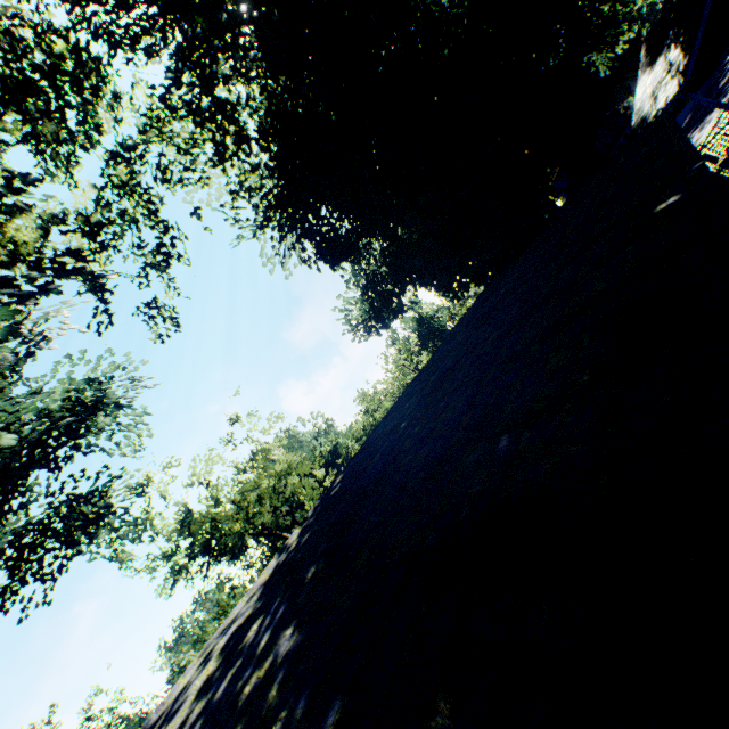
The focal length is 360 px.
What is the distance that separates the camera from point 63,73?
10.9ft

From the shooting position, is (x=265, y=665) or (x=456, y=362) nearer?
(x=265, y=665)

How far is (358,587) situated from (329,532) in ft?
6.46

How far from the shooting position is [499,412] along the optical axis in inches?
142

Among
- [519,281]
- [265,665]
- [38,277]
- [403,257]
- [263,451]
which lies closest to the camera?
[265,665]

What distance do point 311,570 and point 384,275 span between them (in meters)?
13.1

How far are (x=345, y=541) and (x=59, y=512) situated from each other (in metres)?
22.5

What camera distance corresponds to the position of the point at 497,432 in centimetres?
331

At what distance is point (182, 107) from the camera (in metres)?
10.1

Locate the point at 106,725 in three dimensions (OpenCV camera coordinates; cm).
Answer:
(-3807, 5319, 5378)

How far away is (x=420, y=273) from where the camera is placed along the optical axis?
1477 centimetres

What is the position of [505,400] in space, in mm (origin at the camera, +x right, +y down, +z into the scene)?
(1450, 370, 3756)

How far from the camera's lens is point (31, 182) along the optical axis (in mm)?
7430

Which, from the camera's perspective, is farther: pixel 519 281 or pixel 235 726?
pixel 519 281

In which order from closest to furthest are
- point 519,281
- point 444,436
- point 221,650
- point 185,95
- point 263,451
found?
point 444,436, point 221,650, point 519,281, point 185,95, point 263,451

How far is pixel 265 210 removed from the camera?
13508 mm

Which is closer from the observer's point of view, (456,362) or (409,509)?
(409,509)

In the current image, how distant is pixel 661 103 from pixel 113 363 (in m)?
30.3

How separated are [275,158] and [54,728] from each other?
69911 mm

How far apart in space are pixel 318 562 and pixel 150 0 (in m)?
7.66

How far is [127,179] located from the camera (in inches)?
340

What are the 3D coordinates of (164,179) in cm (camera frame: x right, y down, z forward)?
(-367, -339, 668)

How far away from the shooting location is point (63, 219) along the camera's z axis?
7.57 metres
